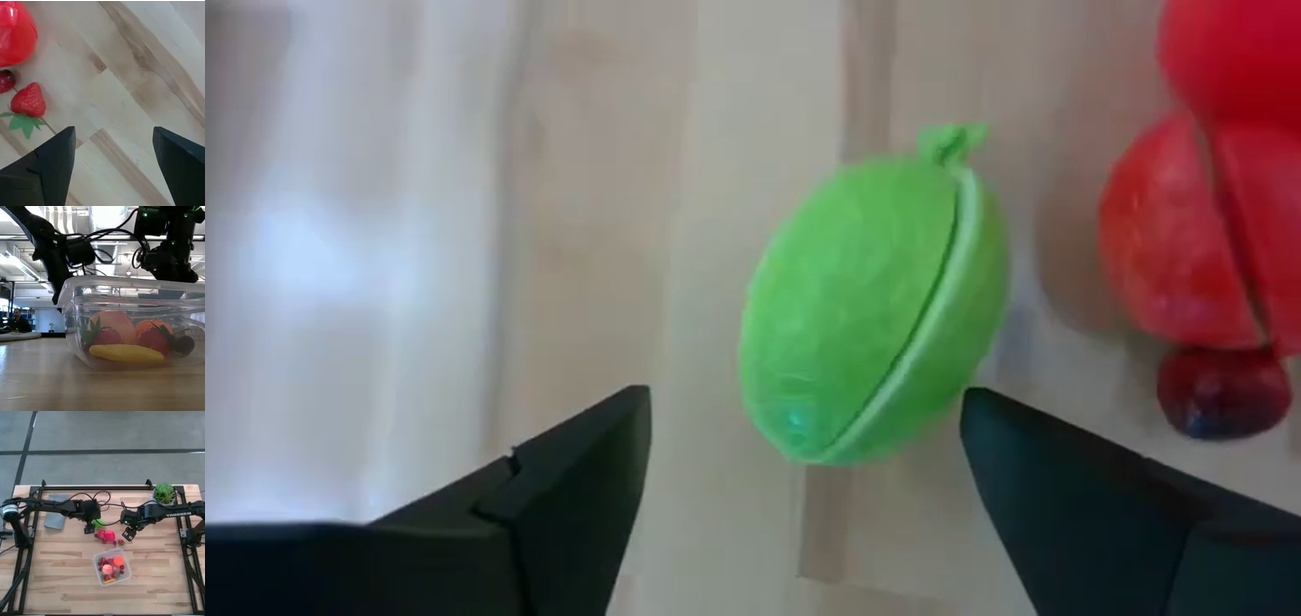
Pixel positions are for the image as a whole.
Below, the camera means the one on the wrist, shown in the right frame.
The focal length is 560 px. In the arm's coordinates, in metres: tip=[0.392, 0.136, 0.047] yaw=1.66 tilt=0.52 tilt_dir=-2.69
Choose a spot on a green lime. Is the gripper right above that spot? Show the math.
Green lime: pixel (878, 318)
Going straight down, the gripper lands at: (809, 410)
Offset right in the image ≈ 0.015 m
Offset up in the image ≈ 0.017 m
Image right, in the arm's axes = (cos(yaw), sin(yaw)) = (cos(1.66), sin(1.66)) = (-0.089, 0.996)
Image up, in the arm's axes = (-sin(yaw), cos(yaw)) = (-0.996, -0.089)
Move = offset right · image right + offset up · image up = 0.015 · (-0.089, 0.996) + 0.017 · (-0.996, -0.089) = (-0.018, 0.013) m
Target = tip + move = (0.392, 0.136) + (-0.018, 0.013) = (0.374, 0.149) m
Distance to move = √((-0.018)² + 0.013²) = 0.022 m
Lined up (within 0.02 m)? 0.022 ≥ 0.02, so no
